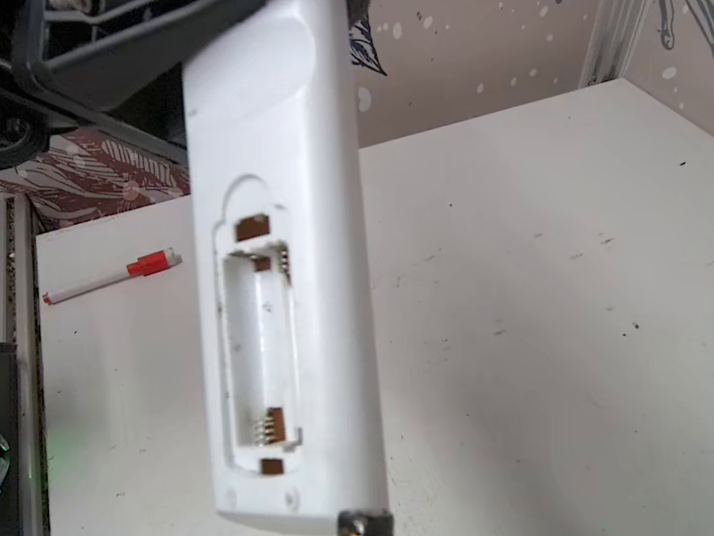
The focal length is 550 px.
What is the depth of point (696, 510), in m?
0.341
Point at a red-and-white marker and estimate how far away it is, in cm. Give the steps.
Location: (155, 263)
Opposite edges: (44, 298), (178, 255)
Size in pixels = √((178 - 44)² + (298 - 255)²) = 141 px
Real size ≈ 11.5 cm
Depth = focal length · real size / size in pixels = 550 · 11.5 / 141 = 44.9 cm
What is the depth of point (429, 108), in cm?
68.9
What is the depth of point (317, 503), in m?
0.125
